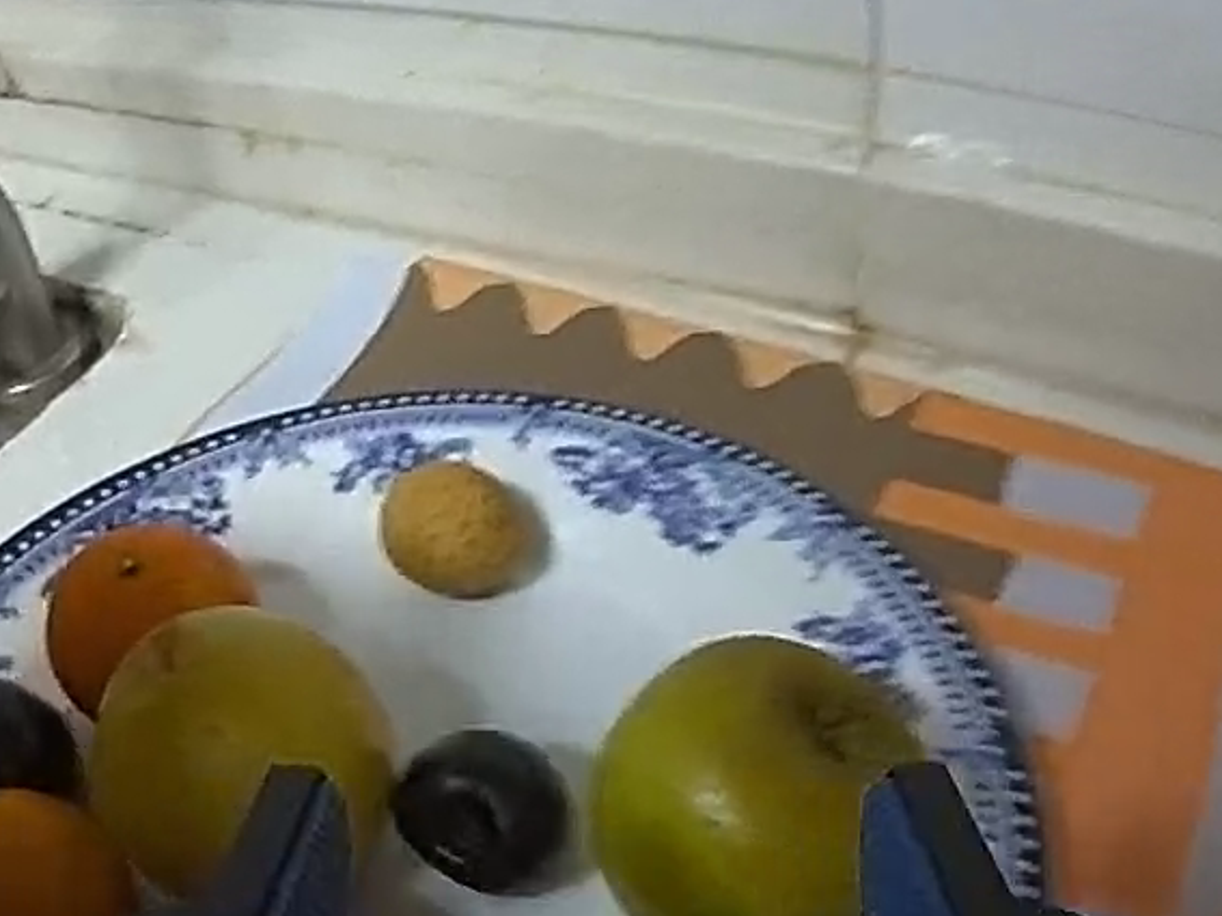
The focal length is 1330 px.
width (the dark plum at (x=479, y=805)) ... 0.028m
